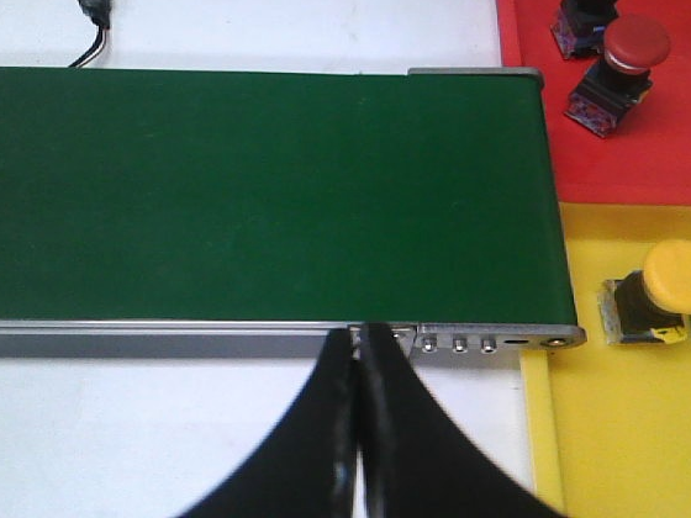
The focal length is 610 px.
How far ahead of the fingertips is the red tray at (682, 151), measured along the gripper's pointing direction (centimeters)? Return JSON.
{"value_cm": 30.7}

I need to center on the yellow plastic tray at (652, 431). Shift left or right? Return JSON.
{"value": "right"}

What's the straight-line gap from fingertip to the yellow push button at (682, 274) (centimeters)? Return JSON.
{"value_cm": 23.6}

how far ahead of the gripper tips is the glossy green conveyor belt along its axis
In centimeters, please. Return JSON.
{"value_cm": 20.1}

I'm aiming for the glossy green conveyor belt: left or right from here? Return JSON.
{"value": "left"}

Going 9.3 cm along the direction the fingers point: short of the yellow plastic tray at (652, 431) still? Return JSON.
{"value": true}

